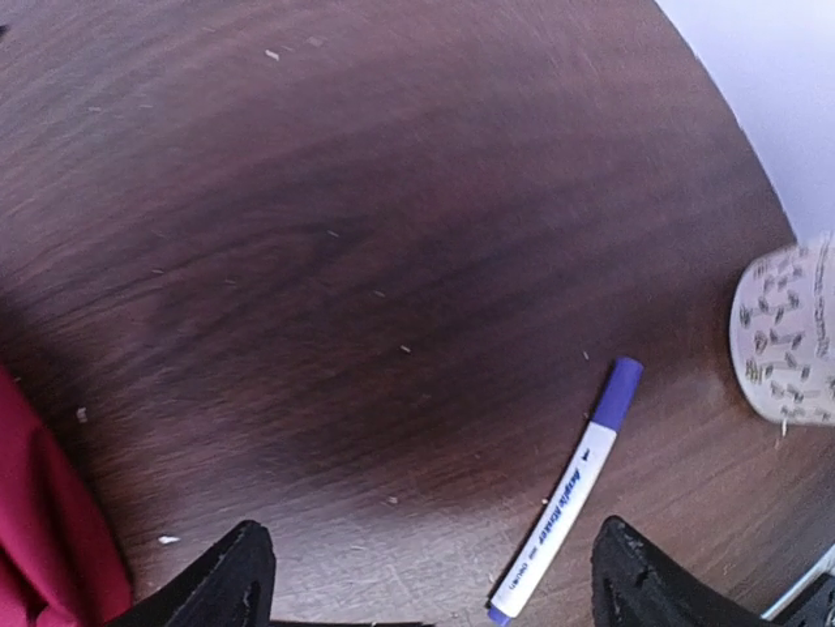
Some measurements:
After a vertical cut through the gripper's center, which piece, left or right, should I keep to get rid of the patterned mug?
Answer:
left
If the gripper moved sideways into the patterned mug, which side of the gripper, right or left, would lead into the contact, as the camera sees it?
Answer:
right
